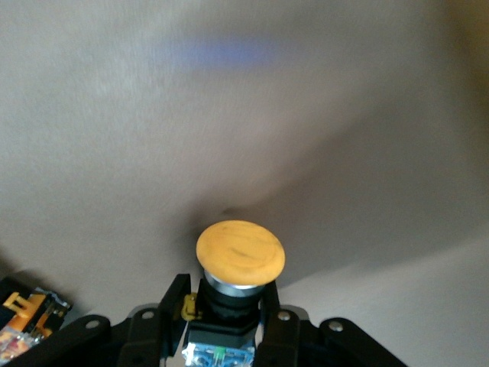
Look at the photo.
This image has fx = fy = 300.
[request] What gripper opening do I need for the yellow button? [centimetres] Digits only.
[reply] 4.0
